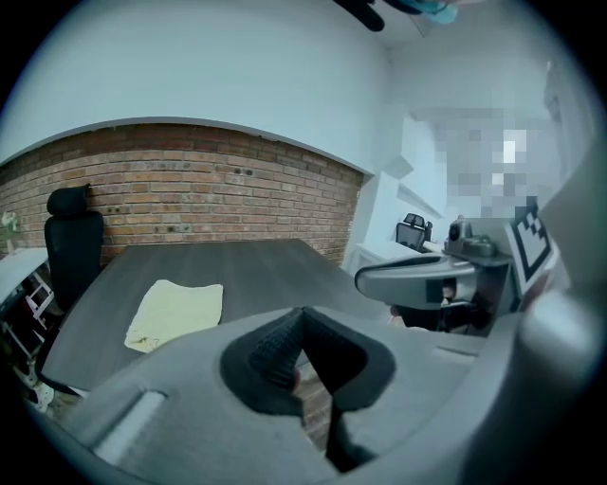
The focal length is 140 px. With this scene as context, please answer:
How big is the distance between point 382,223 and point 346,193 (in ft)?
1.77

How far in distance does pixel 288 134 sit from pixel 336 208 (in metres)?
0.75

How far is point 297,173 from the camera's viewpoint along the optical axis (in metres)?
0.96

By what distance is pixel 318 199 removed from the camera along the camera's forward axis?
1.13 meters

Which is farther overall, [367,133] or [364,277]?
[367,133]

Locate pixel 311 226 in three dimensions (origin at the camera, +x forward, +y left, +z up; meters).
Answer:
(1.194, -0.071, 0.101)

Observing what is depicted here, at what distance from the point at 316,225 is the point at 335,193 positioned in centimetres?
33.1

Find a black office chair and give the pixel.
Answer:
(72, 247)

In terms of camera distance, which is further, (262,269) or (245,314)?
(262,269)

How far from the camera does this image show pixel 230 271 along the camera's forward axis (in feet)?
1.93

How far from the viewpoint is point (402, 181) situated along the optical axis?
148.9 centimetres

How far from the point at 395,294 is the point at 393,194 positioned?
165.7 cm

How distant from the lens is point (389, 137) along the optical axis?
101.3 centimetres

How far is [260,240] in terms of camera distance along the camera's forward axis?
38.80 inches

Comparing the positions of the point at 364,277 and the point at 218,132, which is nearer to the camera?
the point at 364,277

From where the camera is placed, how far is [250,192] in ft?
2.78

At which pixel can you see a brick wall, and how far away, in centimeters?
[209, 189], 71.3 centimeters

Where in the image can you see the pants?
(174, 314)

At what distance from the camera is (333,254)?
4.806 feet

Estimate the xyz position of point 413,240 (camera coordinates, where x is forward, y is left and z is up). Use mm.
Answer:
(1976, -1771, -22)
